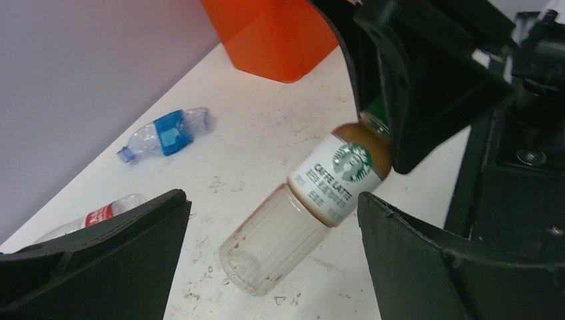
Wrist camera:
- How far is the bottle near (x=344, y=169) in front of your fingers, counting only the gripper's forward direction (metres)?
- Close to 0.035 metres.
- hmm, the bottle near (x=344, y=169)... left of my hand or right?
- Right.
